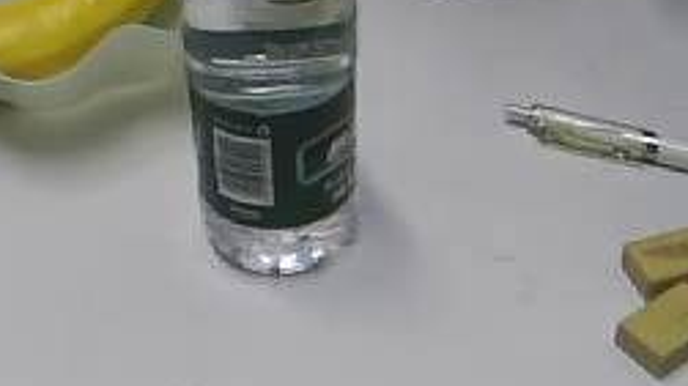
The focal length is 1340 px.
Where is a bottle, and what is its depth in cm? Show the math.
Position in the image: (269, 12)
Edges: (185, 23), (354, 23)
Apparent size = 354 - 185 = 169 px
Real size ≈ 5.4 cm
Depth = focal length · real size / apparent size = 1340 · 5.4 / 169 = 42.8 cm
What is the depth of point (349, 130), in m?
0.46
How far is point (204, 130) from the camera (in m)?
0.46
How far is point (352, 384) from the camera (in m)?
0.46
